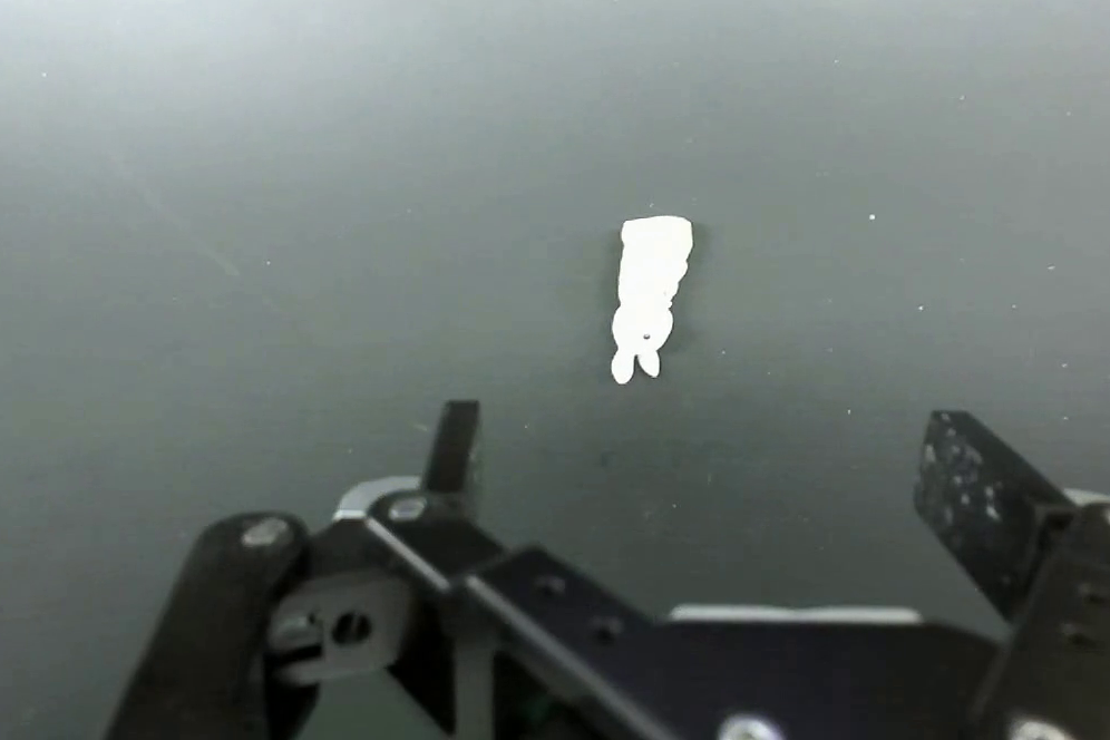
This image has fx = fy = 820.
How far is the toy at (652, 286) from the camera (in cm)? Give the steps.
Actual size: about 9.4 cm
Endpoints: (644, 371), (659, 216)
Size in the image = sqrt((659 - 644)^2 + (371 - 216)^2) = 156 px
Distance = focal length * actual size / size in the image = 820 * 9.4 / 156 = 49.4 cm
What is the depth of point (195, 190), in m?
0.50
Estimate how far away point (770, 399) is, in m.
0.49
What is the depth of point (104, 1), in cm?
48.1
